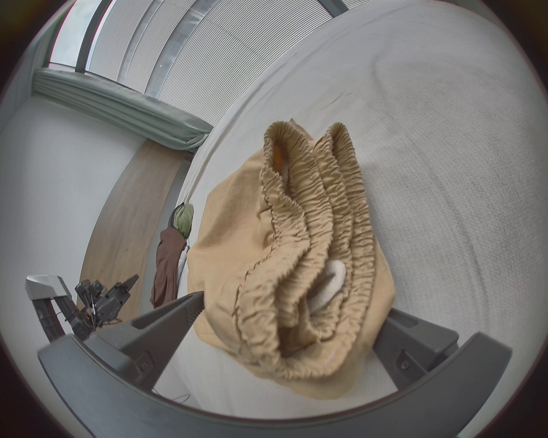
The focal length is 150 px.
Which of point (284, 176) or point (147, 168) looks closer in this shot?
point (284, 176)

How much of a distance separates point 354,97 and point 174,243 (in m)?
0.55

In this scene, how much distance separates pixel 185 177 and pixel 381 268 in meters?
1.39

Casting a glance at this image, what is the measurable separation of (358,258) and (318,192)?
0.05m

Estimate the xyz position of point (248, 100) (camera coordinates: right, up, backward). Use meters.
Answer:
(-0.098, 0.450, -0.465)

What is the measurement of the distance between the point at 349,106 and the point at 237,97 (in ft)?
3.93

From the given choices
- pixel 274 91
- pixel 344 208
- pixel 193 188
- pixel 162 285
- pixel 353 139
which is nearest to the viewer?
pixel 344 208

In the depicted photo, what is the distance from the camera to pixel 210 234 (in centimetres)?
17.2

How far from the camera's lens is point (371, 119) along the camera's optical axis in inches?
3.97

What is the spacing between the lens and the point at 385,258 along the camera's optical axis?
73 millimetres

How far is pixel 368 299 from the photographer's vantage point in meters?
0.06

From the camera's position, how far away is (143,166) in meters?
0.87

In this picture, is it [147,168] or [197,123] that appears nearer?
[147,168]

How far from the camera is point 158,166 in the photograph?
956mm

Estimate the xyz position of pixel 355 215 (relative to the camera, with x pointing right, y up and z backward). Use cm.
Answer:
(5.0, 0.2, -8.4)

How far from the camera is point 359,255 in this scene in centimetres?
7.7

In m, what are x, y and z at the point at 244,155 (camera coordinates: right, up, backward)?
(-0.058, 0.127, -0.278)

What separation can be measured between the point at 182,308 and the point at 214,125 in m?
1.44

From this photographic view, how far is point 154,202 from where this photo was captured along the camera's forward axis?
2.829ft

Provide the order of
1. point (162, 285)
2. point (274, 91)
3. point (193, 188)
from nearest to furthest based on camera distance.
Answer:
1. point (274, 91)
2. point (162, 285)
3. point (193, 188)

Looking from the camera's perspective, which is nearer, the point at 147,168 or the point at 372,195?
the point at 372,195

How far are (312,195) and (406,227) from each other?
61 millimetres

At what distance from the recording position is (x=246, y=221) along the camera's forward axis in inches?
6.26
